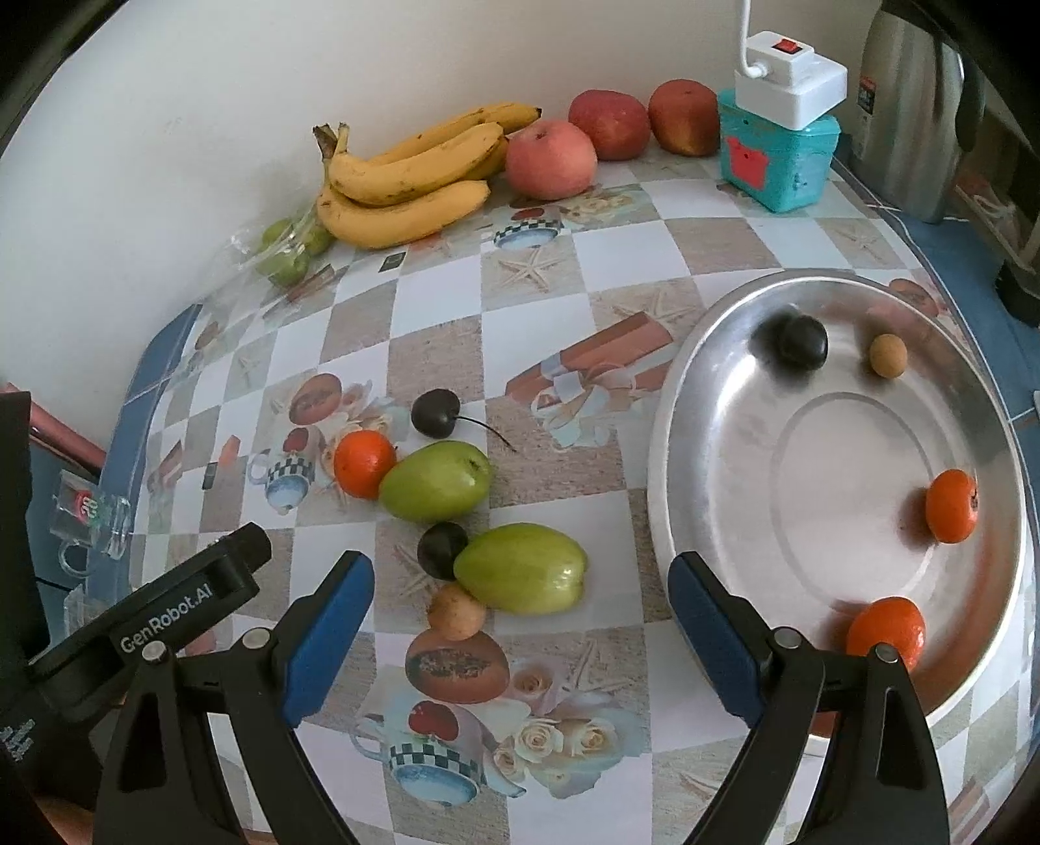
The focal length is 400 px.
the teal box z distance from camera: 18 centimetres
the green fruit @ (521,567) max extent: 5 centimetres
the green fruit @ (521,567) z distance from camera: 15 centimetres
